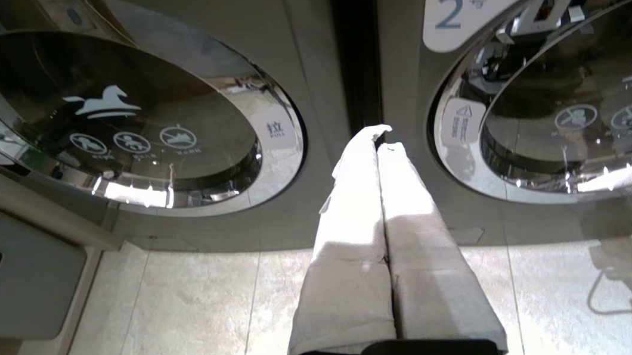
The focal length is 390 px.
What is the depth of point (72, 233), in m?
1.091
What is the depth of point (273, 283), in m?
1.093
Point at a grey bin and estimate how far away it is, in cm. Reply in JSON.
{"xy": [20, 267], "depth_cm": 94.8}
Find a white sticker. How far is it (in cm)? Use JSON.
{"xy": [462, 112], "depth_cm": 53.6}
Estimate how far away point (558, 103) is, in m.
0.525
